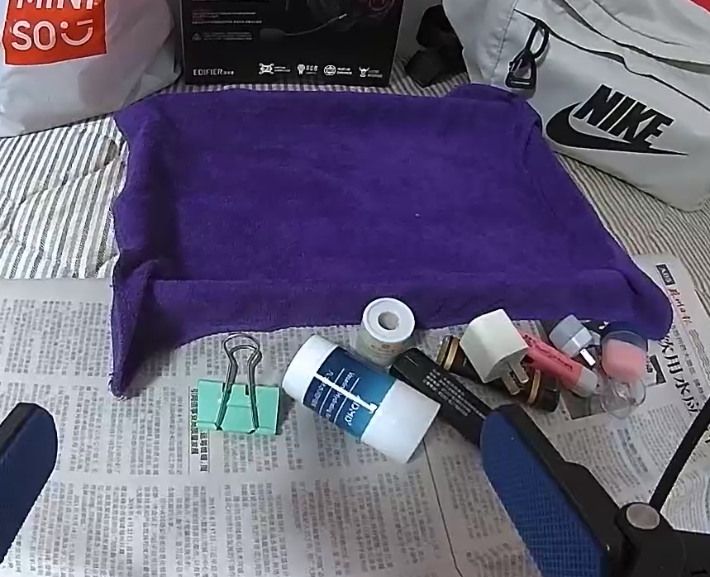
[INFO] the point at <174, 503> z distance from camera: 21.8 centimetres
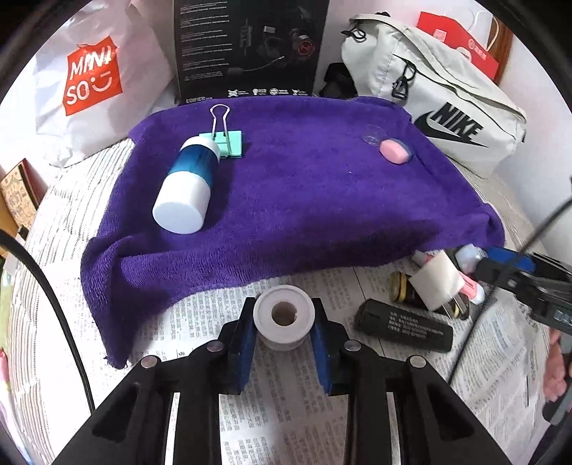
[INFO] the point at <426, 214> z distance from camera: 17.8 centimetres
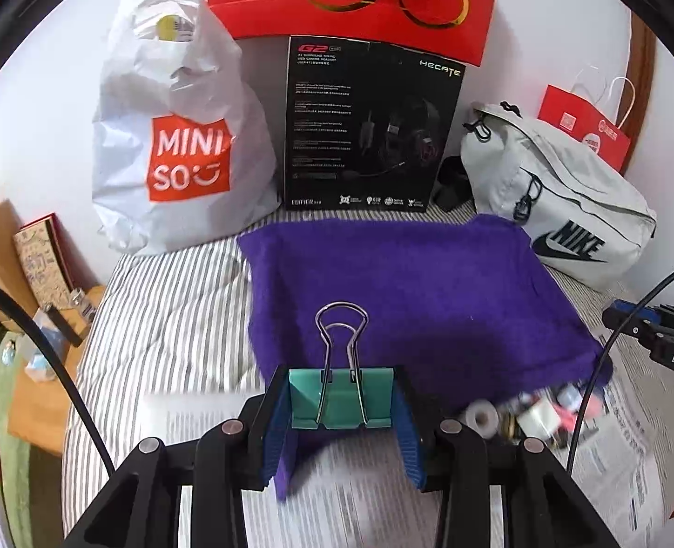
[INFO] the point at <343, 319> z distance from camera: 25.3 centimetres
